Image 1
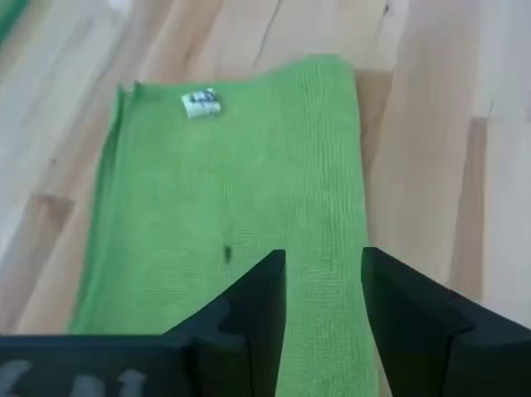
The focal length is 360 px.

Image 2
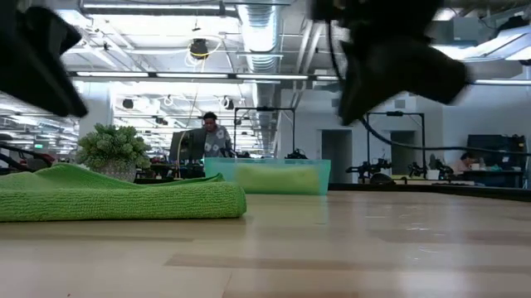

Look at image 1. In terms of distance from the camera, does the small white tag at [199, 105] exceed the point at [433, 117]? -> yep
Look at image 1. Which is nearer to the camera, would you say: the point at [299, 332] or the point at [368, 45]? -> the point at [299, 332]
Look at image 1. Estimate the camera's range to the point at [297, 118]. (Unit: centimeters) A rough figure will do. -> around 20cm
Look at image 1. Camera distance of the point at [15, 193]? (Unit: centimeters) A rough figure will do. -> around 25cm
